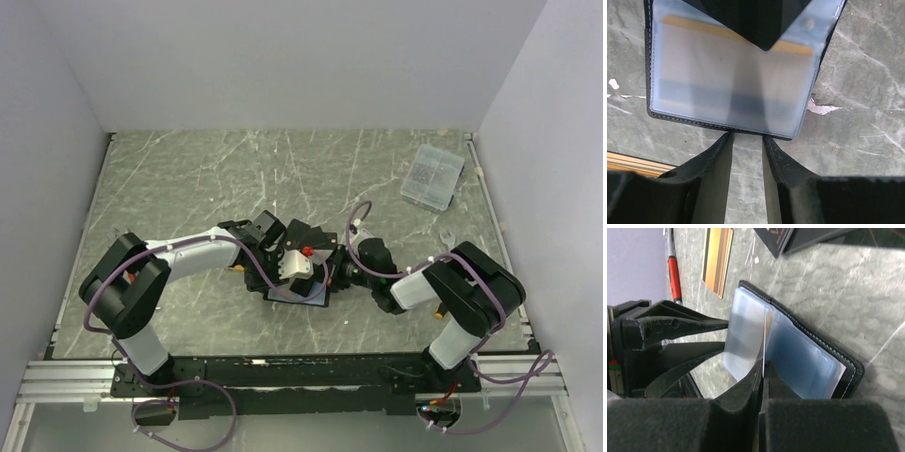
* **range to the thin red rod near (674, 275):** 47.2 cm
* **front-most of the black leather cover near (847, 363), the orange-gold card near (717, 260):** the black leather cover
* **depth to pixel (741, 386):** 9.5 cm
